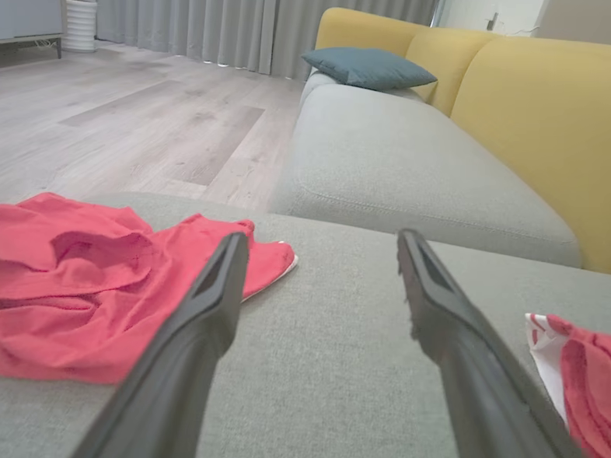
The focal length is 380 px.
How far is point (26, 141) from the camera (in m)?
1.338
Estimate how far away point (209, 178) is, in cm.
136.3
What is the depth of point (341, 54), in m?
1.757
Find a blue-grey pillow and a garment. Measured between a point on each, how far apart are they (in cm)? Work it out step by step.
Blue-grey pillow: pixel (373, 69), depth ≈ 163.6 cm
Garment: pixel (49, 281), depth ≈ 24.9 cm
Difference in the image plane ≈ 77.1 cm
Depth difference = 163.6 - 24.9 = 138.7 cm
Straight-line distance = √(difference in the image plane² + depth difference²) = √(77.1² + 138.7²) = 158.7 cm
